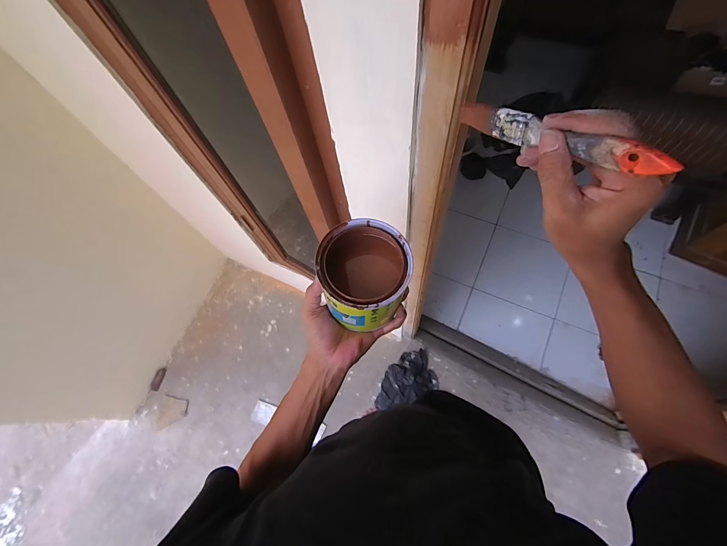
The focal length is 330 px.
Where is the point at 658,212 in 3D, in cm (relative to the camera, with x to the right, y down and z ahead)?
(137.7, -28.3, 152.2)

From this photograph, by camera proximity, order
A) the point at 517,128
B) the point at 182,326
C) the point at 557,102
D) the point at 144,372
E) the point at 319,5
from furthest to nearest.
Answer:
the point at 557,102 → the point at 182,326 → the point at 144,372 → the point at 319,5 → the point at 517,128

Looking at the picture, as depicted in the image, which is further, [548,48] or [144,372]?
[548,48]

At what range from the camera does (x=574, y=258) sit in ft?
0.907

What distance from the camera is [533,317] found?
1.480 metres

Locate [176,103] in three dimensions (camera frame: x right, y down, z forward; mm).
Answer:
(-359, -324, 625)

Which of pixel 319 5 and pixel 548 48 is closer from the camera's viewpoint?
pixel 319 5

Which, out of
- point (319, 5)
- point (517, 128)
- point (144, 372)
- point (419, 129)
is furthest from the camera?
point (144, 372)

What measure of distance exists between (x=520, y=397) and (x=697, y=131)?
4.046 ft

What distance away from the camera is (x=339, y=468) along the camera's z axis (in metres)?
0.308

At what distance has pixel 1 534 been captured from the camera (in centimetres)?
131.2

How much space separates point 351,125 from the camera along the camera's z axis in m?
0.417

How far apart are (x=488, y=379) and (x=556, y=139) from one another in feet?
4.081

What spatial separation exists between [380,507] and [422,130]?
0.375 metres

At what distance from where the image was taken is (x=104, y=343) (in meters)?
1.321

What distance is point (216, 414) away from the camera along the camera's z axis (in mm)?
1410

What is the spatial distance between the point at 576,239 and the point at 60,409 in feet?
5.614

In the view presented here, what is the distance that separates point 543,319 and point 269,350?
48.57 inches

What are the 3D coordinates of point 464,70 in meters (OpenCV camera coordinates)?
(0.093, -0.186, 0.299)

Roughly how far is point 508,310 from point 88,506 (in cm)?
197.4

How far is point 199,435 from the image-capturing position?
4.746ft

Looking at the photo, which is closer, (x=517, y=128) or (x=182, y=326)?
(x=517, y=128)

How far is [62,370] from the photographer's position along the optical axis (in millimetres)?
1200
